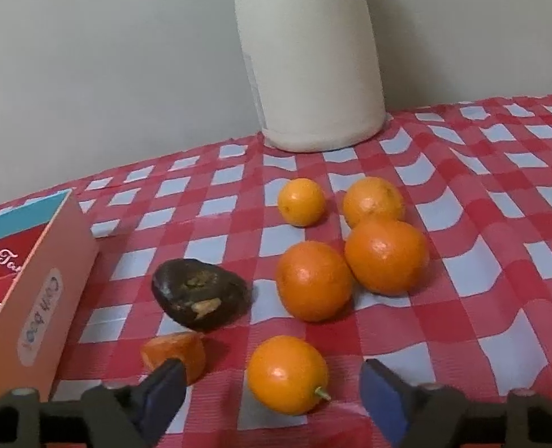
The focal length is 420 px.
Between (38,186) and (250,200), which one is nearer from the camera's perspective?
(250,200)

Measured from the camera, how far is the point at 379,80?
15.50 inches

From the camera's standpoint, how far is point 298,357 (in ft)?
0.515

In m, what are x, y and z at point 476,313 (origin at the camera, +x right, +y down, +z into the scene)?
(0.098, 0.042, 0.187)

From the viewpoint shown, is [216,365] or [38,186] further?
[38,186]

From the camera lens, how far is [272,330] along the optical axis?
20.9 centimetres

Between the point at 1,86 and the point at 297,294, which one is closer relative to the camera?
the point at 297,294

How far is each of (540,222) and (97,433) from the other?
0.879 feet

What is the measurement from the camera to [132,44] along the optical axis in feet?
1.546

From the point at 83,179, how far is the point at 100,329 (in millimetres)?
318

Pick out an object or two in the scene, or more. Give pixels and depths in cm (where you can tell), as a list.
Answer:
- red box (54, 291): 23.2 cm
- white jug (309, 48): 34.5 cm
- small orange-red fruit (172, 352)

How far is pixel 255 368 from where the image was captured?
6.32 inches

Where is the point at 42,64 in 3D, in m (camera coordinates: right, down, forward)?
(-0.311, -0.223, 0.479)

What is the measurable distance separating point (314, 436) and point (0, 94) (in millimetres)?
605

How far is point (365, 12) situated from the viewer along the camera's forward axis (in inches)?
13.82

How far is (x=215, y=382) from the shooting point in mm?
186

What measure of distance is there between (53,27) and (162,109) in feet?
0.640

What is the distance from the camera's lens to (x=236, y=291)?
0.710ft
